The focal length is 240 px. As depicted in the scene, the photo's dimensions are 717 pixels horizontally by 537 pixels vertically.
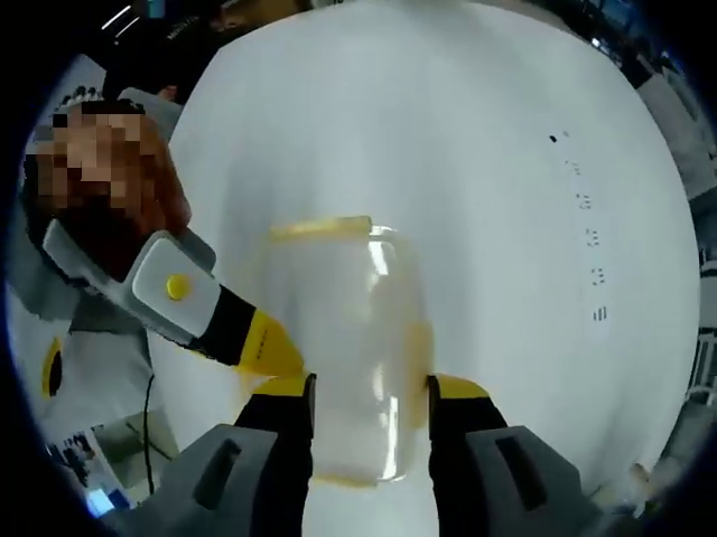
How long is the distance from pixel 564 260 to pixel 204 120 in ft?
1.75

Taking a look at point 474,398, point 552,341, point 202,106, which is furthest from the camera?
point 202,106

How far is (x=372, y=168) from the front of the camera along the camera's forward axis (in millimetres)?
210

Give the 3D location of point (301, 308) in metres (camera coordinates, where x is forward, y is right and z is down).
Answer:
(0.207, -0.060, 0.032)

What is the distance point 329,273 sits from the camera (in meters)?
0.21

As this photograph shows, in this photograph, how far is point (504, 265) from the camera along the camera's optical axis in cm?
18.7

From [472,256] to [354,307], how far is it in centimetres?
11.1

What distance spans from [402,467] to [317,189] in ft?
0.96

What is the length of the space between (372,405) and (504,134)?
0.30m

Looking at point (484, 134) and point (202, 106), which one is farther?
point (202, 106)

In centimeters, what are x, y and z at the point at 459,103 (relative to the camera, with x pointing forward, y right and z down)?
(20.6, 10.5, -19.5)

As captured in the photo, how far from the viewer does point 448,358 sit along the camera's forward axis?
7.36 inches

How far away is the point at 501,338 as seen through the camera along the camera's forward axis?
7.16 inches

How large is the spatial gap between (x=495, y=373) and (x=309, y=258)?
200mm

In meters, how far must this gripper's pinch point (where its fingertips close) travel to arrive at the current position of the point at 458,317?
0.09

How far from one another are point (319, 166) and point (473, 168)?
0.497 feet

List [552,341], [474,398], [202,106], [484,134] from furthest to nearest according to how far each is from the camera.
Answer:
[202,106] → [484,134] → [552,341] → [474,398]

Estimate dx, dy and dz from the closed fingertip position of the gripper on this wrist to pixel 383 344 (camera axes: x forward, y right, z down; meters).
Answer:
(0.067, 0.002, 0.005)

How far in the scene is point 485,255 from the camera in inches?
7.48

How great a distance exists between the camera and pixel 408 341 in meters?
0.19

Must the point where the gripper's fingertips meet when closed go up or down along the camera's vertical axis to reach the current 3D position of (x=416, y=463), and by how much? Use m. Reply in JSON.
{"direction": "down", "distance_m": 0.137}

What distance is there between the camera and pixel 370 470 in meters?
0.18

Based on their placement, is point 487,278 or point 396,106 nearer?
point 487,278

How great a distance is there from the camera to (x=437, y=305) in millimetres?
192

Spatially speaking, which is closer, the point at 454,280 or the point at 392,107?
the point at 454,280

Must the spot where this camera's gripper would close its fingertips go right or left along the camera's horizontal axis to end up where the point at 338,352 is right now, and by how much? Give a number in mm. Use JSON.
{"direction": "left", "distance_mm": 37}

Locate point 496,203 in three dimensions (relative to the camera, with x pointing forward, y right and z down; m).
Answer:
(0.192, 0.120, -0.066)
